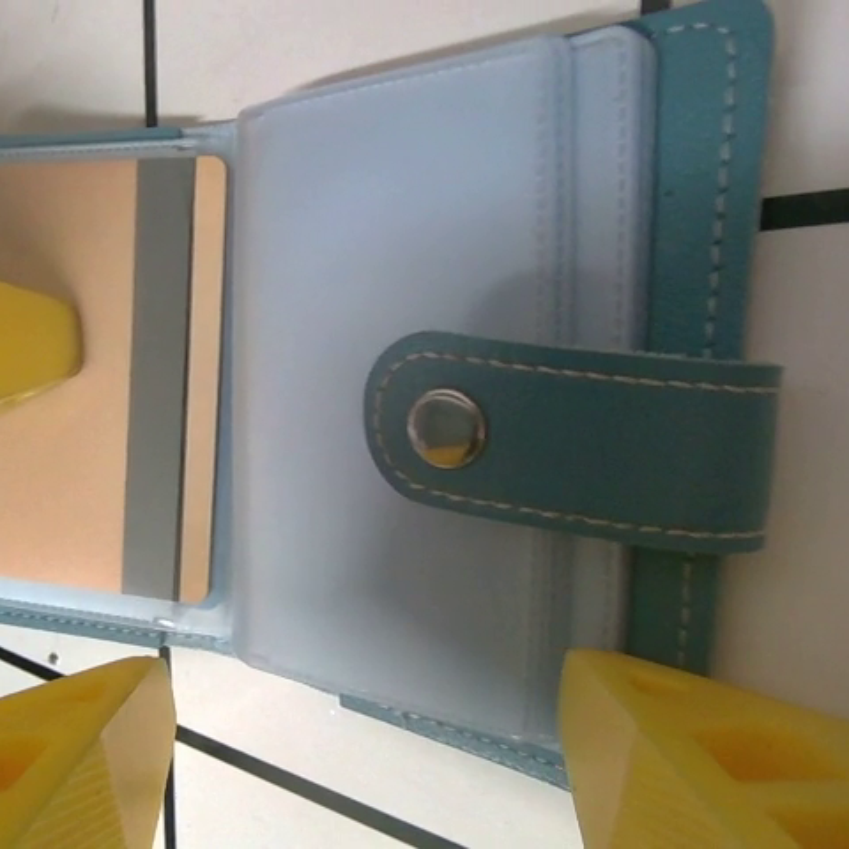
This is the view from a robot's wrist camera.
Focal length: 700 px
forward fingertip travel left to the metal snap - 0.8 centimeters
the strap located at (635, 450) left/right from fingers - right by 3.0 centimeters
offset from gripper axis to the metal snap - right by 1.0 centimeters and up by 3.5 centimeters
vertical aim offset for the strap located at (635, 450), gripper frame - up by 3.6 centimeters
